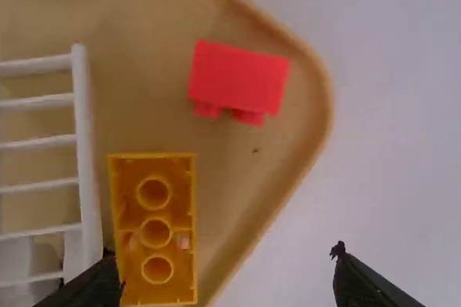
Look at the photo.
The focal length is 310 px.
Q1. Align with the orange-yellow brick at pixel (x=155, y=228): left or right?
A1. Confirmed: left.

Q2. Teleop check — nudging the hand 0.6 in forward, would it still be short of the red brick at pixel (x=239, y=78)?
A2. Yep.

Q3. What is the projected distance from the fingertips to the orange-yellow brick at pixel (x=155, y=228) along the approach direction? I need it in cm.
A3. Around 2.9 cm forward.

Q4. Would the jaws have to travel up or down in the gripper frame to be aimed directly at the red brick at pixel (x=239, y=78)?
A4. Move the gripper up.

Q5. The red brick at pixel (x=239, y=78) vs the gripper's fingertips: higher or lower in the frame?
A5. In the frame, the red brick at pixel (x=239, y=78) appears higher than the gripper's fingertips.

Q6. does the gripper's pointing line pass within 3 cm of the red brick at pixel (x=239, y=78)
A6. Nope.

